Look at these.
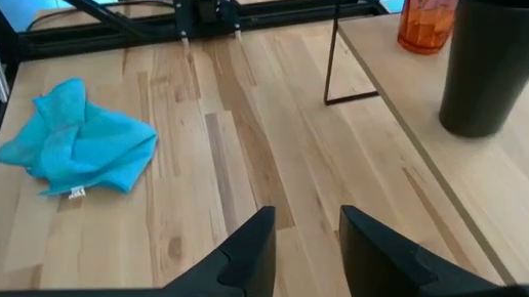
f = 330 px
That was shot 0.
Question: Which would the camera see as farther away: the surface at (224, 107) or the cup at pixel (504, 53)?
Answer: The surface at (224, 107).

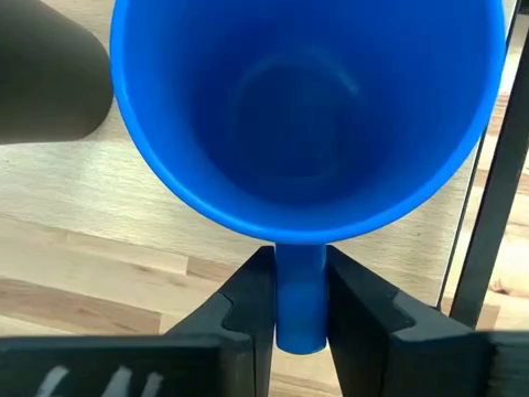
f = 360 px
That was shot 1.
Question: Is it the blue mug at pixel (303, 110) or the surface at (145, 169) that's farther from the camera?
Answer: The surface at (145, 169).

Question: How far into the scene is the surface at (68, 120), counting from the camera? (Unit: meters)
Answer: 0.160 meters.

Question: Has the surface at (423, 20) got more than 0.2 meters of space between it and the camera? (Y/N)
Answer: N.

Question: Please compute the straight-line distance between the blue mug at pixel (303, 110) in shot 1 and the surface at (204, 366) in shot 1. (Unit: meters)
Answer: 0.115 meters.

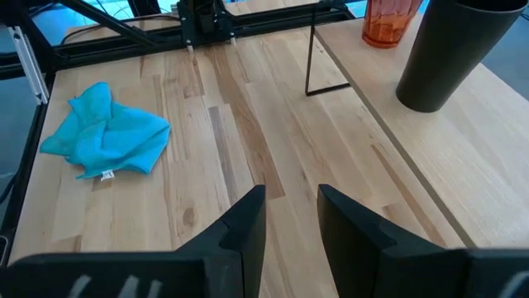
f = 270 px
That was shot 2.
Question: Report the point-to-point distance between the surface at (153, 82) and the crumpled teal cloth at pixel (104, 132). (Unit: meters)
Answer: 0.178 meters.

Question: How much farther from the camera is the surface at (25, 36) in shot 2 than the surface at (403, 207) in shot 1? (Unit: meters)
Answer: 0.479 meters.

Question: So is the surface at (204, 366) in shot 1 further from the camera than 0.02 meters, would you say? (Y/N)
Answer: Y.

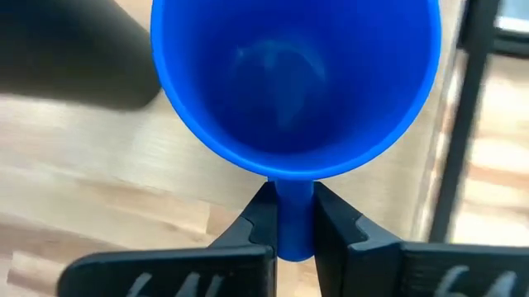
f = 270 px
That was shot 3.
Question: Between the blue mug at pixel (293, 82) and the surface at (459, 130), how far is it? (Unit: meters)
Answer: 0.086 meters.

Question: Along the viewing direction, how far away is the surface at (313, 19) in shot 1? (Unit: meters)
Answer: 0.116 meters.

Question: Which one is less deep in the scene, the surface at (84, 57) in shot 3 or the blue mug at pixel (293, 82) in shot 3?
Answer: The surface at (84, 57) in shot 3.

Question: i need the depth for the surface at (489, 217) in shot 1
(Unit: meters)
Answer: 0.136 meters.

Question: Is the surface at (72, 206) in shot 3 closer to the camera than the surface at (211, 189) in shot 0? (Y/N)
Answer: Y.

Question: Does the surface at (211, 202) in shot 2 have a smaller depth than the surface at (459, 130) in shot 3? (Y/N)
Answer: N.

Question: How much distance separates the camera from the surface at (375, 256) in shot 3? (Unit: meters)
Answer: 0.051 meters.

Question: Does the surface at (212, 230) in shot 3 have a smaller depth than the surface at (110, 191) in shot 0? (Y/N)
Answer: Y.

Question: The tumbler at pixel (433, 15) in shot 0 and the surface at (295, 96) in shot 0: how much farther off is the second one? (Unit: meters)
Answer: 0.204 meters.

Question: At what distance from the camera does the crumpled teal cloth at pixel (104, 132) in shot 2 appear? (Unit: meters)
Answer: 0.465 meters.

